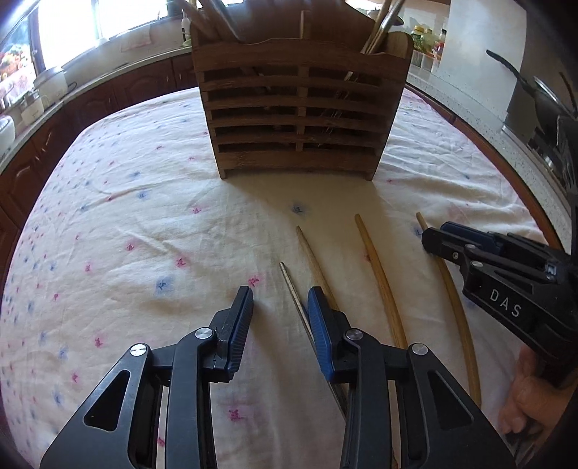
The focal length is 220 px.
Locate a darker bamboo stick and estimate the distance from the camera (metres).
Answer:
(458, 314), 0.114 metres

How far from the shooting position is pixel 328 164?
18.1cm

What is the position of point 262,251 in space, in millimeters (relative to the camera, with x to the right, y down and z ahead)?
(-10, 9, 144)

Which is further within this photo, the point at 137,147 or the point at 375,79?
the point at 137,147

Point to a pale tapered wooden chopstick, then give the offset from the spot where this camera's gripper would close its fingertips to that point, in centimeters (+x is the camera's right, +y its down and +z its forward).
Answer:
[310,253], offset (2.1, -2.4, 1.1)

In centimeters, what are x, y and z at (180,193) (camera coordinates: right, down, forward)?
(-8.4, -3.7, 17.6)

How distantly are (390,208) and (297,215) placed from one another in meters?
0.08

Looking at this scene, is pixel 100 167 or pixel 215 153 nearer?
pixel 215 153

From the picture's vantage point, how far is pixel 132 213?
163mm

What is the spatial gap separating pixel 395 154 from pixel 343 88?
0.428 feet

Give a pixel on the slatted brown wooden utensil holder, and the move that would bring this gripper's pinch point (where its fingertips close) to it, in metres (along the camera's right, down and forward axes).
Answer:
(300,119), offset (0.016, -0.120, 0.015)

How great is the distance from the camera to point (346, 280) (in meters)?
0.13

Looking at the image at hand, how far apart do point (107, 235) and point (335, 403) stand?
0.671 ft

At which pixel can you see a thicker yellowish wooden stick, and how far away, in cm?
(379, 281), 13.1 cm

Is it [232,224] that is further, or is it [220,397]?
[232,224]

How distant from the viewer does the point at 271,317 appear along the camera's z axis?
11.9 cm

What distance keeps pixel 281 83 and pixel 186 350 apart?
15.6 cm

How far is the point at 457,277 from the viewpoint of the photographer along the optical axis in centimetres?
13.2

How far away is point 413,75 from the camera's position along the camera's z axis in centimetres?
37.9

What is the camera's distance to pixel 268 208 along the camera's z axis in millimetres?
166

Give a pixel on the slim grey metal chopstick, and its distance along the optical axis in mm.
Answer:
[294, 293], 128 mm

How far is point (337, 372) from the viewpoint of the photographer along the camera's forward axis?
6.5 centimetres
